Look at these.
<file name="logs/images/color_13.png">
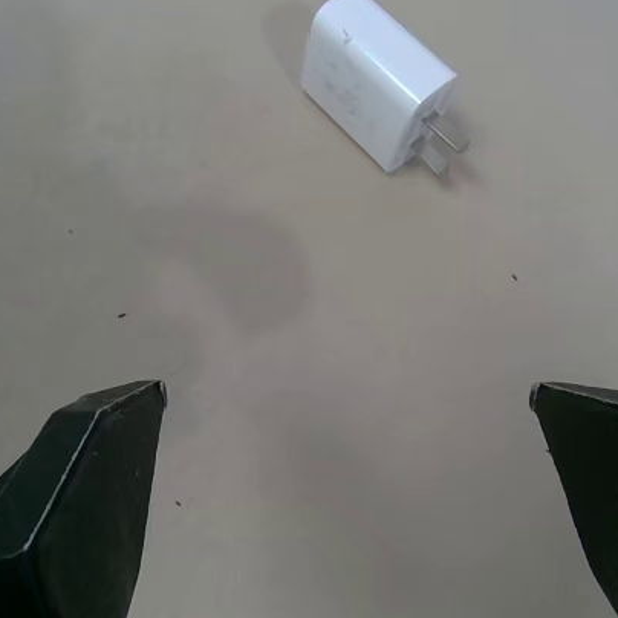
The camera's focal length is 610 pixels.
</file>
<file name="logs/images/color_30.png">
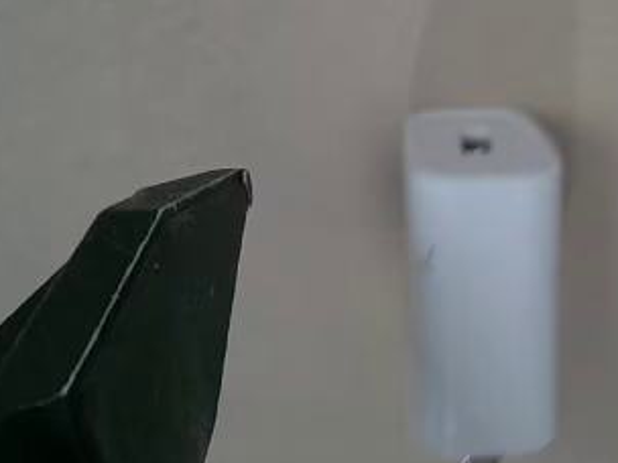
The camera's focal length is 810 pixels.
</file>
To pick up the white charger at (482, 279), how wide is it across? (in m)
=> ~0.025 m
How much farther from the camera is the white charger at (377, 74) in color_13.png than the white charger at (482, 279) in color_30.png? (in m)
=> 0.060 m
